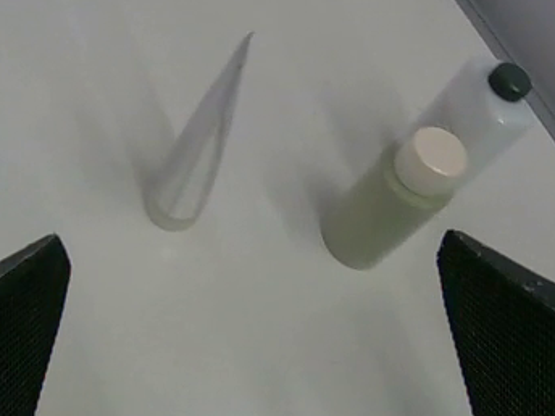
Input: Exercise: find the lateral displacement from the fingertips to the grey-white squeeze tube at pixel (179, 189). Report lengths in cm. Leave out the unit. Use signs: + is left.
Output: +6.1
